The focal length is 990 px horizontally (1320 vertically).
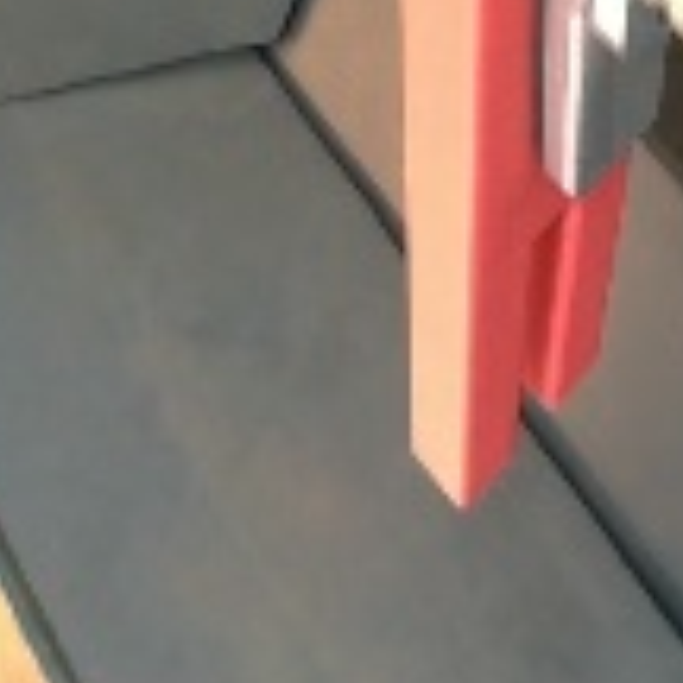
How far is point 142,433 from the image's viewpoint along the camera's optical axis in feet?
1.538

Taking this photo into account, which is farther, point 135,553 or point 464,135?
point 135,553

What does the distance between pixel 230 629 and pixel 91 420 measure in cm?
10.1

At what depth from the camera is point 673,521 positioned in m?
0.405

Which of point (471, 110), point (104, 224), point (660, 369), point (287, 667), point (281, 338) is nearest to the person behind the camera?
point (471, 110)

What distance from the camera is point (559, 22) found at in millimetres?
115

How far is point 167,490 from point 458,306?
332mm

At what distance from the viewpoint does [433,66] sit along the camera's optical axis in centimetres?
12.0

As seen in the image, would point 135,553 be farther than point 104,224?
No

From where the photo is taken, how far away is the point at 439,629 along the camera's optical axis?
419mm

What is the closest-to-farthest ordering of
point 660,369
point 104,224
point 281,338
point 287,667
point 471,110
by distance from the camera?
point 471,110 → point 660,369 → point 287,667 → point 281,338 → point 104,224

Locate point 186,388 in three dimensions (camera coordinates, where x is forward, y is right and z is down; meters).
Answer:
(0.471, -0.069, 0.016)

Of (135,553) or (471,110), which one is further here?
(135,553)

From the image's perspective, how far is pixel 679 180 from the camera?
0.348 metres

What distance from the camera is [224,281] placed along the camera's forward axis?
0.485 meters

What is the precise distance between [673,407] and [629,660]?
0.080m

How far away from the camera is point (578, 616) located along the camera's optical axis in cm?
40.9

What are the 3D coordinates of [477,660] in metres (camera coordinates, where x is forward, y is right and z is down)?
(0.412, 0.057, 0.099)

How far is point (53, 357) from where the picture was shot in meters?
0.488

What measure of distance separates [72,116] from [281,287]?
0.137 metres

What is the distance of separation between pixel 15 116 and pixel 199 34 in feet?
0.332

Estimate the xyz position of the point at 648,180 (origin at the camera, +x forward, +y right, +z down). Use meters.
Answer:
(0.393, 0.126, -0.050)

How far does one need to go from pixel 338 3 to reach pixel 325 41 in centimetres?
1.6
